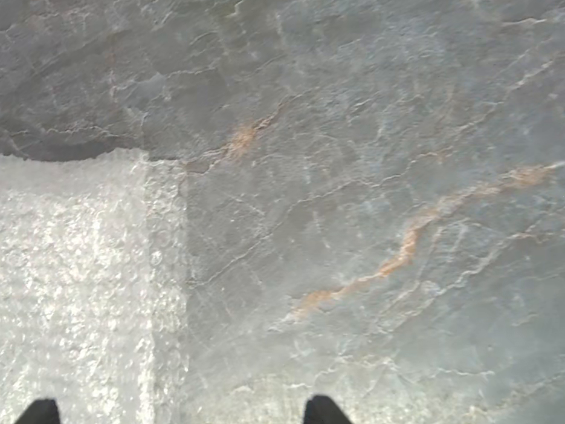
how far away is the surface at x=11, y=130 from the camera in this shot
[A] 0.11 m
[B] 0.03 m
[C] 0.22 m
[D] 0.05 m
Answer: C
how far away is the surface at x=385, y=106 from the camera in this shot
[A] 0.27 m
[B] 0.06 m
[C] 0.16 m
[D] 0.10 m
Answer: A
how far away is the surface at x=180, y=133 from the camera in this shot
[A] 0.92 m
[B] 0.59 m
[C] 0.24 m
[D] 0.38 m
Answer: C
how far away is the surface at x=391, y=279 from the camera in this shot
[A] 0.15 m
[B] 0.47 m
[C] 0.27 m
Answer: C
